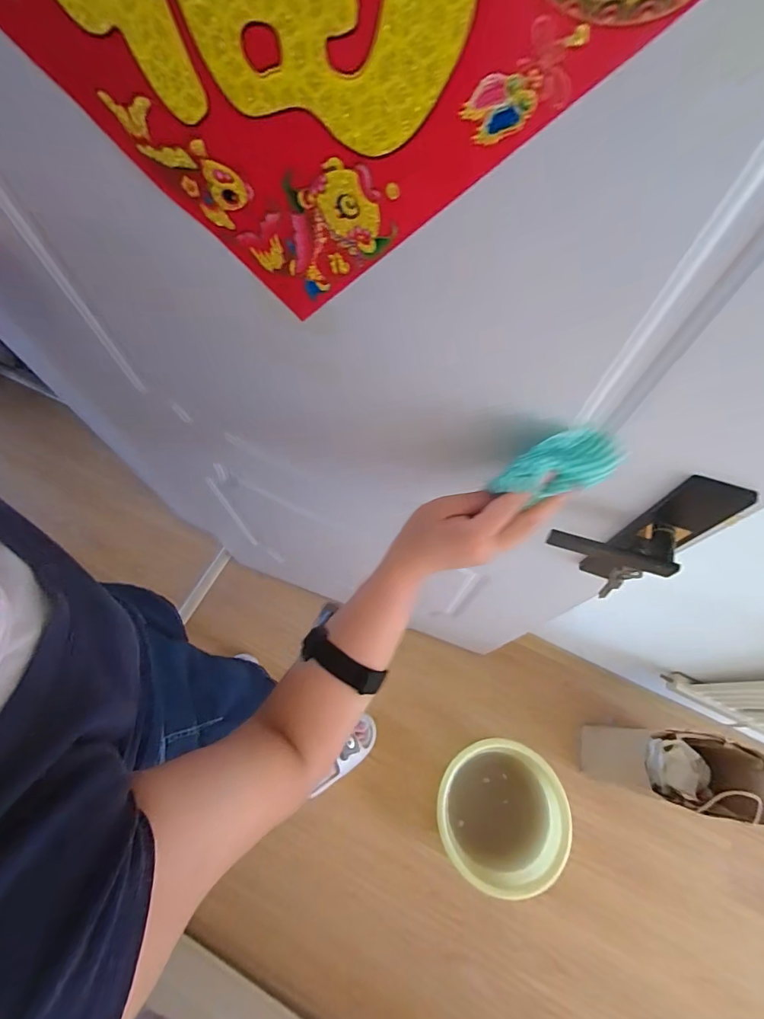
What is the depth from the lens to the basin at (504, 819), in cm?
112.1
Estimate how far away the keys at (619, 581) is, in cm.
49.1
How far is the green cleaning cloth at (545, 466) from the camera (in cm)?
35.7
